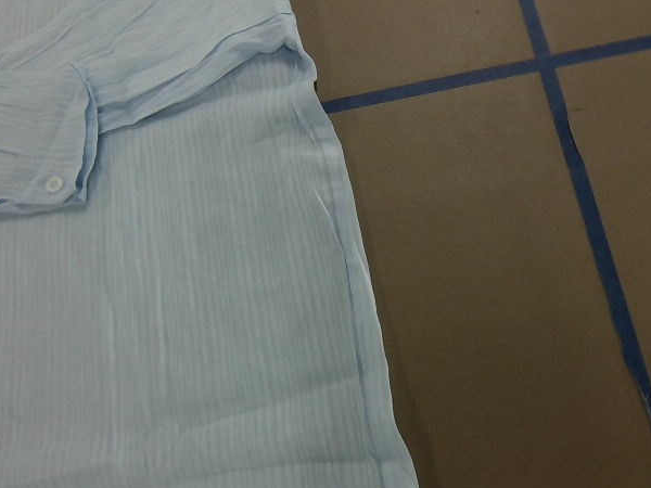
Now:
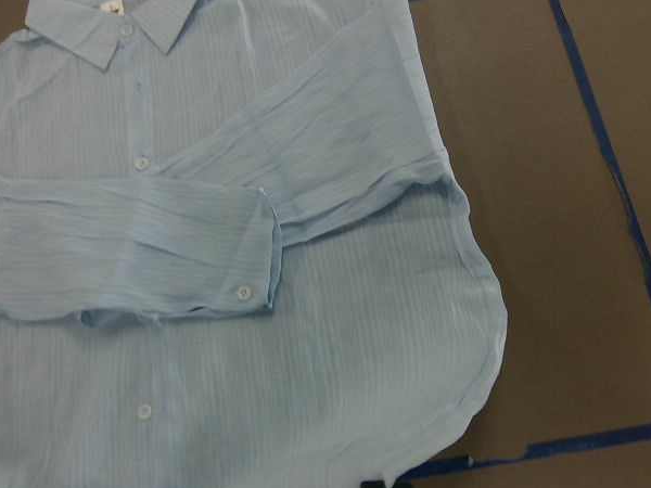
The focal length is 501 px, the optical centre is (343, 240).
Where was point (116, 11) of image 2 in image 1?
out of view
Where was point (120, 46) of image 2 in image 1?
out of view
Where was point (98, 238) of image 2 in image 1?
out of view
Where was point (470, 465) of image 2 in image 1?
out of view
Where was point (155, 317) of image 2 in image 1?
out of view
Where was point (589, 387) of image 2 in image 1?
out of view
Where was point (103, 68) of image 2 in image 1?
out of view
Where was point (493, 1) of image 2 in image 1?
[475, 111]
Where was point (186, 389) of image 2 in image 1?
out of view
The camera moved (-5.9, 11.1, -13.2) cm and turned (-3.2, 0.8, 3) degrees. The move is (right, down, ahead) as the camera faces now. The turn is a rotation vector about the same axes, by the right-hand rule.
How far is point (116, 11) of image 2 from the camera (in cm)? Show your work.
Match in image 1: out of view, so can't triangulate
Depth ≈ 51.7 cm
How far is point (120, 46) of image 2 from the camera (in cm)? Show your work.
Match in image 1: out of view, so can't triangulate
Depth ≈ 50.2 cm
